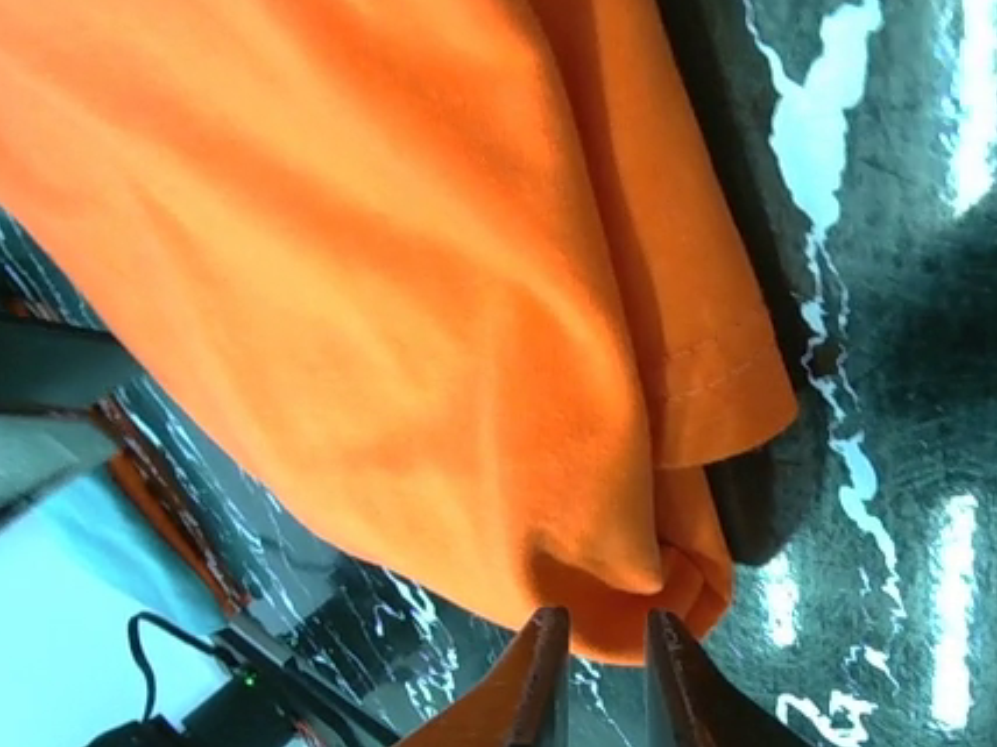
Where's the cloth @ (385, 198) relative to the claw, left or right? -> Left.
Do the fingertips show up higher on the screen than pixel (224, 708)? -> Yes.
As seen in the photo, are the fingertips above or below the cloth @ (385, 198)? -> In the photo, the fingertips are below the cloth @ (385, 198).
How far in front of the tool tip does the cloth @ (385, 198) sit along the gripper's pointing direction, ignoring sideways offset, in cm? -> Close to 3.9 cm.
